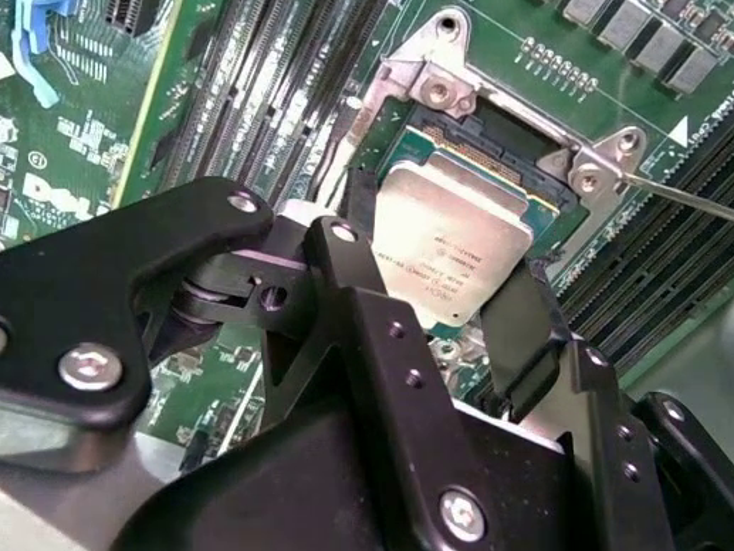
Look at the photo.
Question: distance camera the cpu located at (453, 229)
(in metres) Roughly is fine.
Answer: 0.14 m.

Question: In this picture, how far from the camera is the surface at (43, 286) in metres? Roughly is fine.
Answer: 0.07 m.

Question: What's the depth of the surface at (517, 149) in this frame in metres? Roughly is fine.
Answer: 0.15 m.

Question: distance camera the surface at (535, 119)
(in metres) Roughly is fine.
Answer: 0.14 m.

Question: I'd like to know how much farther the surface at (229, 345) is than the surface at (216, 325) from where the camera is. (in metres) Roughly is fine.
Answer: 0.09 m.

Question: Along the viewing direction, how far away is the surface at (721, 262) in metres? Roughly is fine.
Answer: 0.16 m.

